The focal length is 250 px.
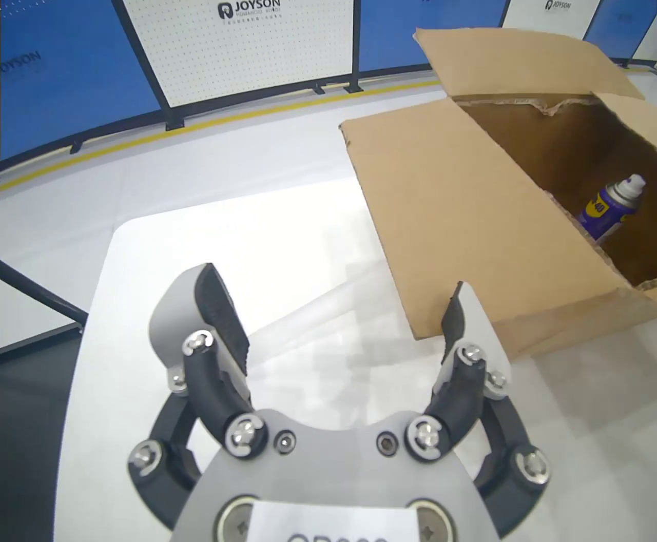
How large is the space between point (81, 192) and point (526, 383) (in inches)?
81.84

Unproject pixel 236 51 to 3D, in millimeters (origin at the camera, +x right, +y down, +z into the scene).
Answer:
(-676, -1513, 1601)

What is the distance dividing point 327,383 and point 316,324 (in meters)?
0.065

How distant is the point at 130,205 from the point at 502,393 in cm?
171.0

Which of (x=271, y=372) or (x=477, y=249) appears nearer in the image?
(x=477, y=249)

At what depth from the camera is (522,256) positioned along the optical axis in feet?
0.462

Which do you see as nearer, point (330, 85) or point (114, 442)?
point (114, 442)

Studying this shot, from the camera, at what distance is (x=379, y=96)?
1982 mm

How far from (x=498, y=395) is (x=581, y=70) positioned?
445mm

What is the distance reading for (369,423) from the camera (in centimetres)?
22.7

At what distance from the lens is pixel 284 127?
5.648ft

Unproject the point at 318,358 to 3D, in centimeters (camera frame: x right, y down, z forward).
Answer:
(-1.7, 9.3, 26.0)

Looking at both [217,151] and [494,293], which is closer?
[494,293]

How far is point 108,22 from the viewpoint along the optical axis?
1.196 meters

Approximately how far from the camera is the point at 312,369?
254 millimetres

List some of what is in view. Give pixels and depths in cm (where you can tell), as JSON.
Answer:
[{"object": "box", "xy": [462, 206], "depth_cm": 16.5}, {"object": "blue spray can", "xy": [612, 206]}]

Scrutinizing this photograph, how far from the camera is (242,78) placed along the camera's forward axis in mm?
1735

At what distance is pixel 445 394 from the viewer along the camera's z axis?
0.246ft
